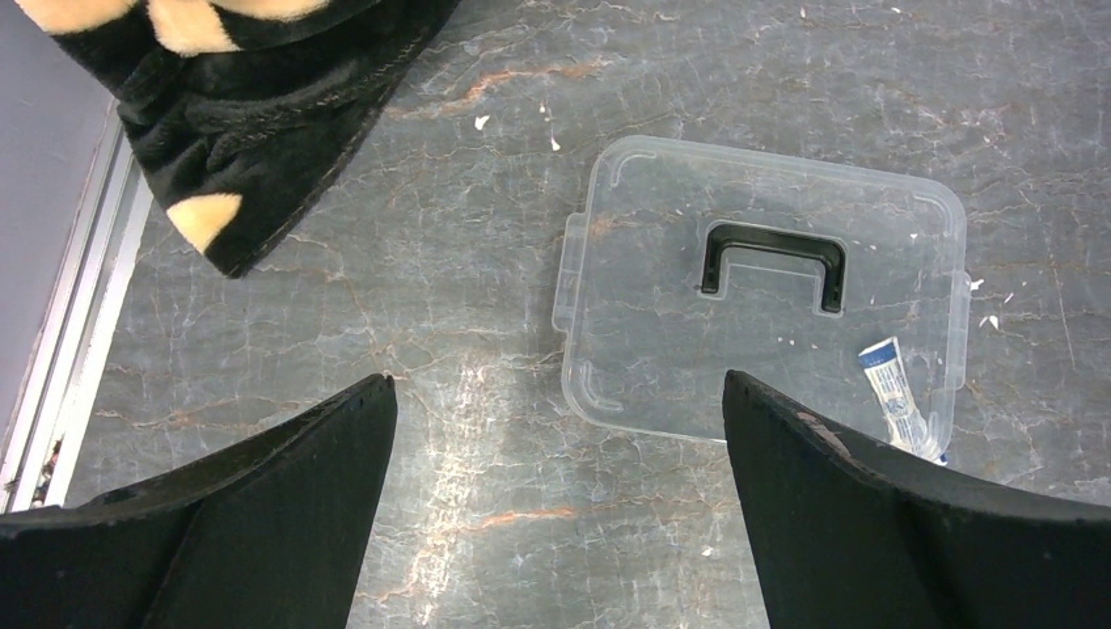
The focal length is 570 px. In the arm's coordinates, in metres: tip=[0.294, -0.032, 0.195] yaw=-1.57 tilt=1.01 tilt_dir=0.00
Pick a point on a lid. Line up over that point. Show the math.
Lid: pixel (753, 261)
Going straight down, the gripper lands at: (557, 387)
Offset right in the picture ≈ 0.110 m
Offset up in the picture ≈ 0.070 m
Picture right, in the arm's axes = (cos(yaw), sin(yaw)) = (cos(-1.57), sin(-1.57)) = (0.001, -1.000)
Picture up, in the arm's axes = (-sin(yaw), cos(yaw)) = (1.000, 0.001)
Move = offset right · picture right + offset up · picture up = 0.110 · (0.001, -1.000) + 0.070 · (1.000, 0.001) = (0.070, -0.110) m
New position = tip + move = (0.294, -0.032) + (0.070, -0.110) = (0.364, -0.142) m
Length of the move = √(0.070² + (-0.110)²) = 0.130 m
Lined up to begin with (within 0.02 m)? 0.130 ≥ 0.02, so no
